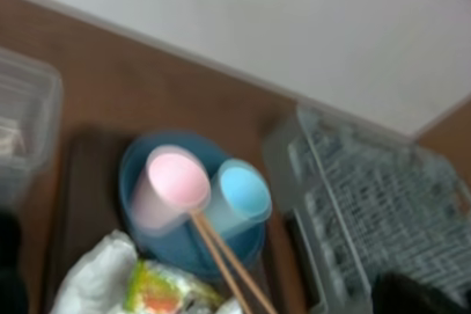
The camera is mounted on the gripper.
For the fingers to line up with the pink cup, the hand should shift 0.048 metres left.
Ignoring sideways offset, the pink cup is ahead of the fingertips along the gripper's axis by 0.266 metres.
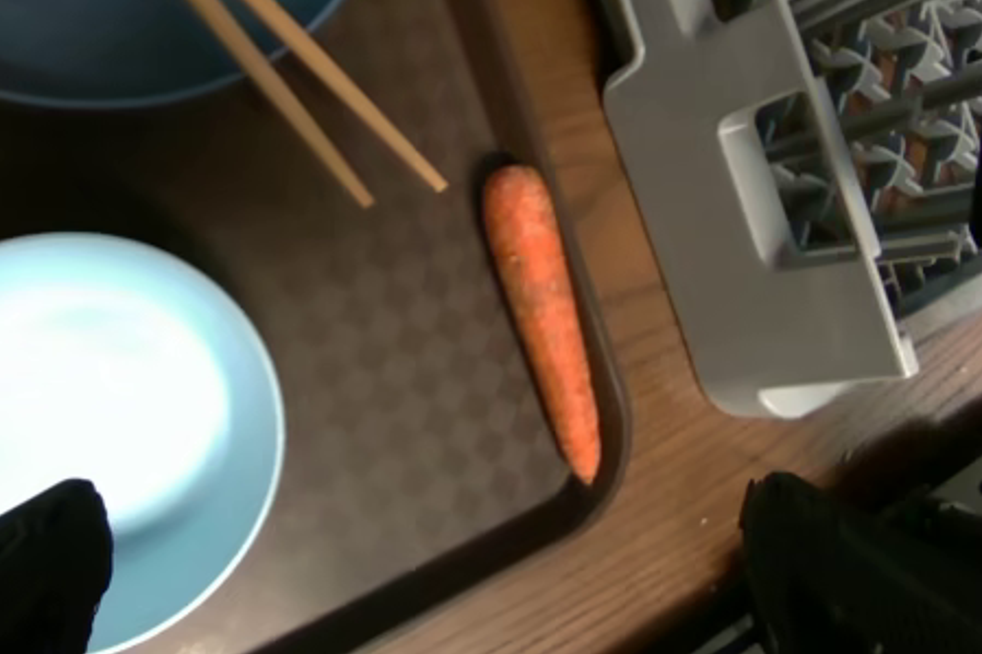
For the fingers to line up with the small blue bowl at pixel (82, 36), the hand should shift 0.119 metres left.
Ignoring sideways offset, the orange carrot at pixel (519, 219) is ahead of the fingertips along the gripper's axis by 0.187 metres.
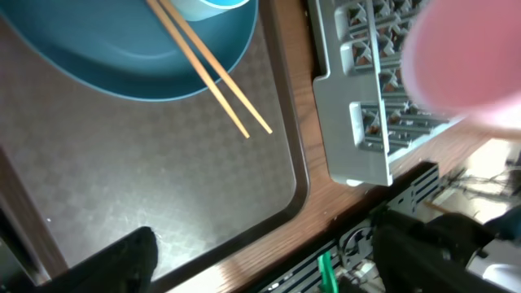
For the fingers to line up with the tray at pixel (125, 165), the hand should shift 0.136 metres left.
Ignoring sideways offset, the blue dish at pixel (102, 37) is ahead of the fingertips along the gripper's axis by 0.184 metres.
